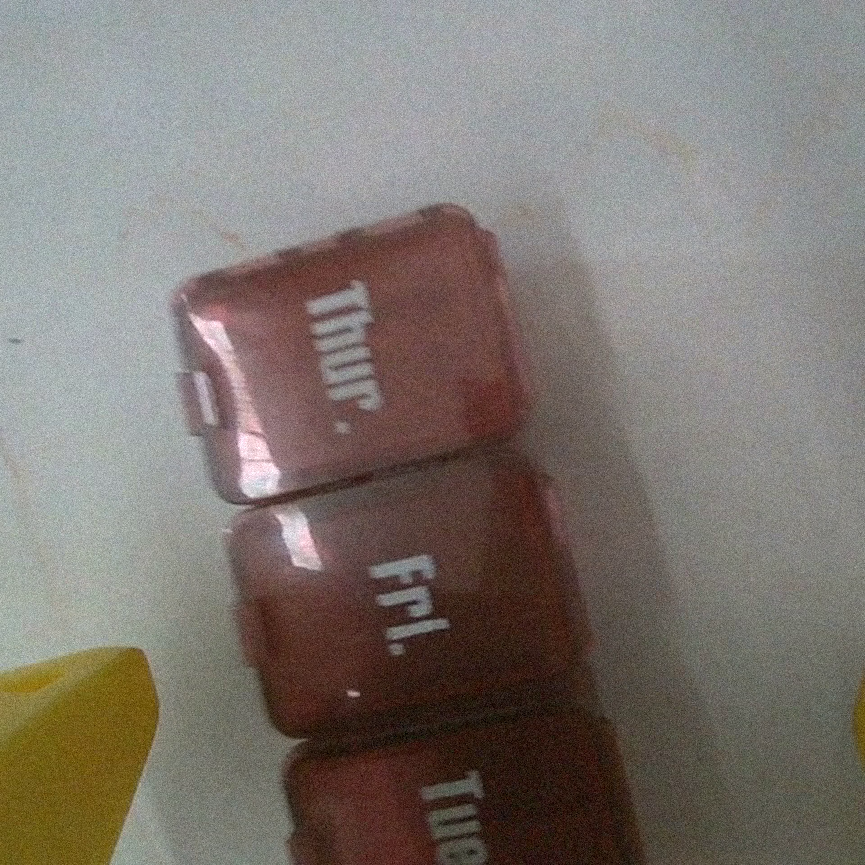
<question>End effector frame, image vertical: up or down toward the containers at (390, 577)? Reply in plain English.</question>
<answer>For the jaws to point directly at the containers at (390, 577), the camera frame direction is up.</answer>
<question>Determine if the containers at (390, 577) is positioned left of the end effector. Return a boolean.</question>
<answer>True</answer>
